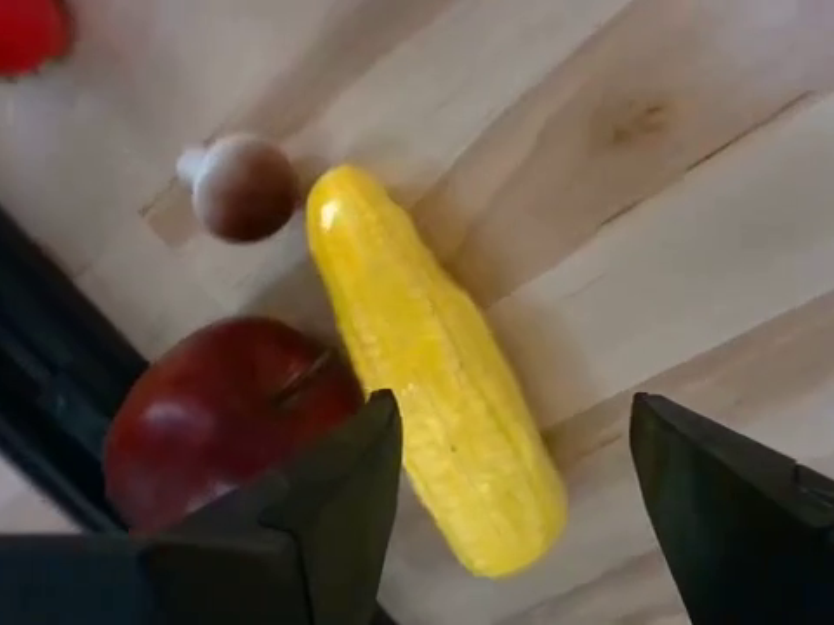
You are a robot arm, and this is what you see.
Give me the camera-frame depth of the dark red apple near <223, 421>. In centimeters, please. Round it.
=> The camera is 14 centimeters from the dark red apple near <223, 421>.
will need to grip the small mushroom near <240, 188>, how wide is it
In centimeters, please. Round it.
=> My estimate is 3 centimeters.
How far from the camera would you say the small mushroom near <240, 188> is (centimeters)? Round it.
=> Roughly 15 centimeters.
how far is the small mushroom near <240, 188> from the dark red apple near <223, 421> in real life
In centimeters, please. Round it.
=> Best guess: 6 centimeters.
